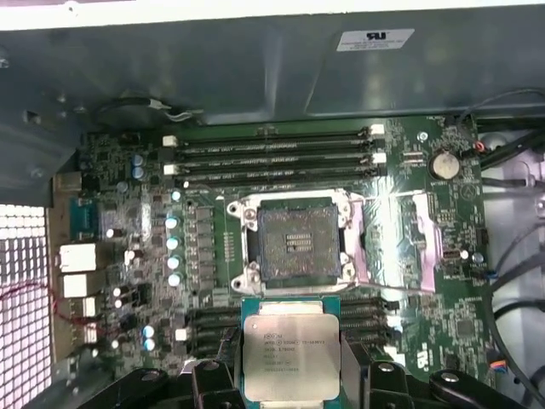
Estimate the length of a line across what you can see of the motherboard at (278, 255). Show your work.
Real size: about 28.1 cm
Endpoints: (110, 260), (485, 249)
Size in pixels = sqrt((485 - 110)^2 + (260 - 249)^2) = 375 px
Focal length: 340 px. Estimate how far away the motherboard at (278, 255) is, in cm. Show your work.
Distance = focal length * real size / size in pixels = 340 * 28.1 / 375 = 25.5 cm
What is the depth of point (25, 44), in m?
0.125
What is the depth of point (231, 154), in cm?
25.1
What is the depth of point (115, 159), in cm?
25.2
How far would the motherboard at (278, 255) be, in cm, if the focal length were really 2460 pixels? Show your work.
Distance = focal length * real size / size in pixels = 2460 * 28.1 / 375 = 184.3 cm
